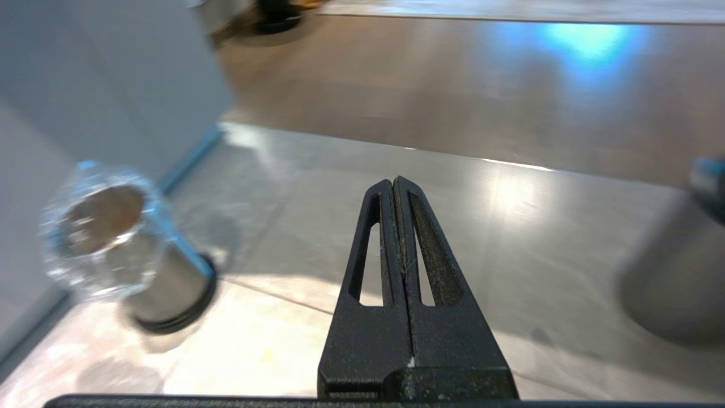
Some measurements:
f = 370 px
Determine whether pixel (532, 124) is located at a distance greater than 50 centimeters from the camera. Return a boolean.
True
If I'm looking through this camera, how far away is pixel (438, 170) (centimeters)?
Looks like 108.4 centimeters.
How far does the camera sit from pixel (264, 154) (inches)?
About 48.6 inches.
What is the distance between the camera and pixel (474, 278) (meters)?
Estimated at 0.840 meters.
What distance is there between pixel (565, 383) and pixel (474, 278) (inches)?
Roughly 10.3 inches in a straight line.
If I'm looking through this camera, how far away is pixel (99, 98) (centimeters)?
Estimated at 86.8 centimeters.
